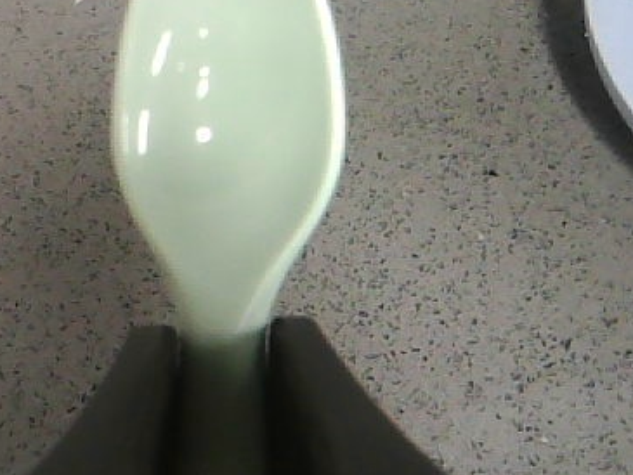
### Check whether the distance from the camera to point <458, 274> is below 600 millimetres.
yes

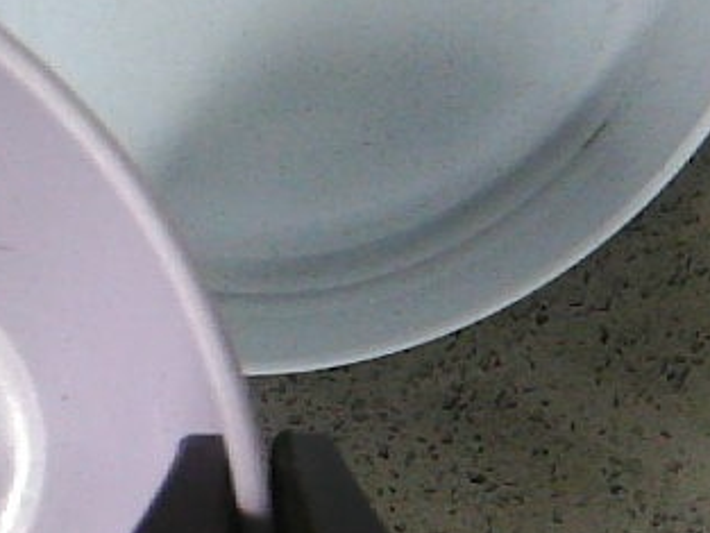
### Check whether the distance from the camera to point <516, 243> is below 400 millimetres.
yes

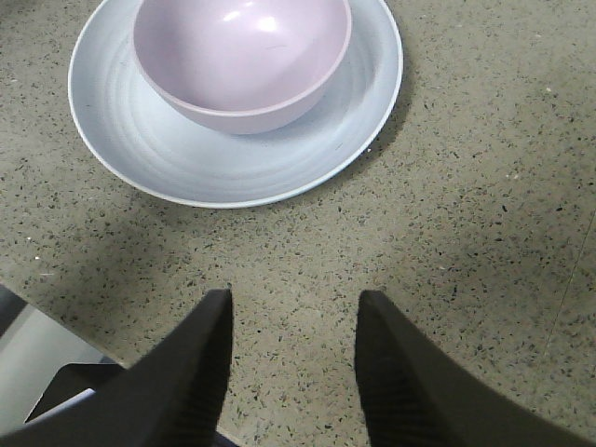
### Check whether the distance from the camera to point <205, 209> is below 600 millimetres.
yes

